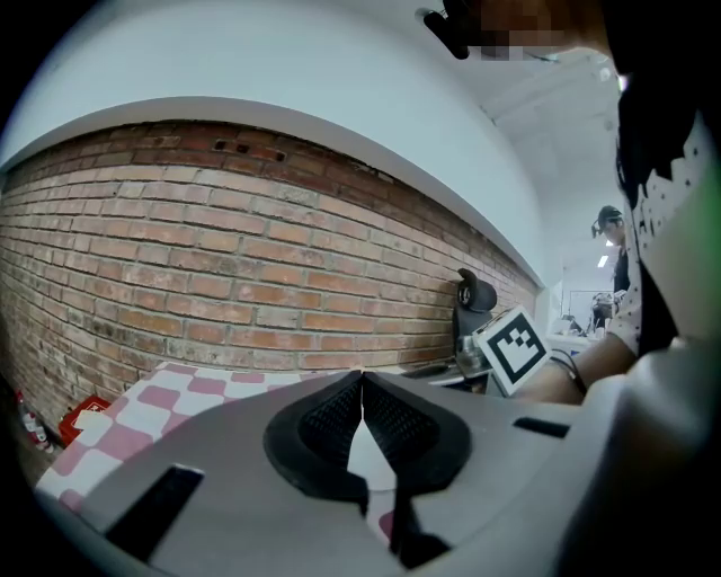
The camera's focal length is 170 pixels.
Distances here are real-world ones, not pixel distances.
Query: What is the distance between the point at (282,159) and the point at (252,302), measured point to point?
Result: It comes to 42.8 cm.
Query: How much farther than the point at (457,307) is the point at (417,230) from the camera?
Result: 11.9 cm behind.
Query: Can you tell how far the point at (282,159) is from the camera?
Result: 41.2 cm, roughly.
